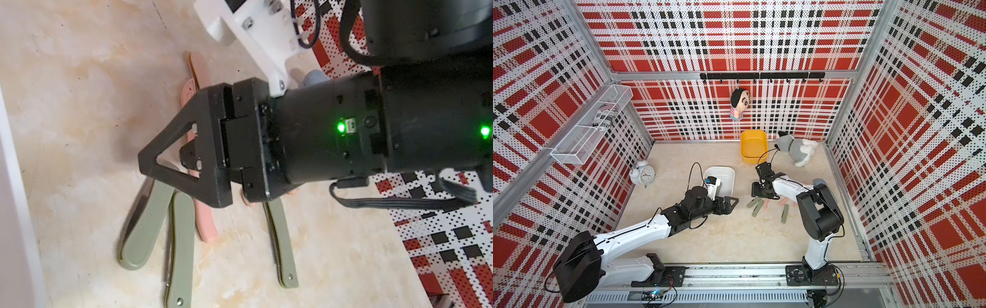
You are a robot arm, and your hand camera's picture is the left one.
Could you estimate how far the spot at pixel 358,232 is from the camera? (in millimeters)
510 mm
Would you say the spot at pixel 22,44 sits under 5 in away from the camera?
No
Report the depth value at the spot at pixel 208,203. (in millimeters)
204 mm
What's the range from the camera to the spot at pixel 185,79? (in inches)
14.4 in
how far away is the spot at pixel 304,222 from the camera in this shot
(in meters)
0.425 m
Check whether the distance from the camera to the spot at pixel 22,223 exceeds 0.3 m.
No
